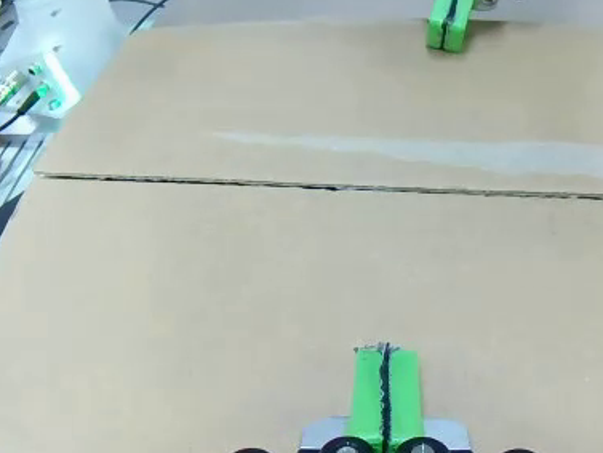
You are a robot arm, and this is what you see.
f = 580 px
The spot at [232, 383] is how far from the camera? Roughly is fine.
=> 164 mm
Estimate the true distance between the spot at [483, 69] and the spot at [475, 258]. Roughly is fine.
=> 104 mm
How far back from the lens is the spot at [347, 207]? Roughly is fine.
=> 209 mm
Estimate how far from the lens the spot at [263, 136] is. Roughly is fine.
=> 240 mm
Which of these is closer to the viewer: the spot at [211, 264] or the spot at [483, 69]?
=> the spot at [211, 264]
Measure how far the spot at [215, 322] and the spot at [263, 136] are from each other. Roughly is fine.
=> 92 mm
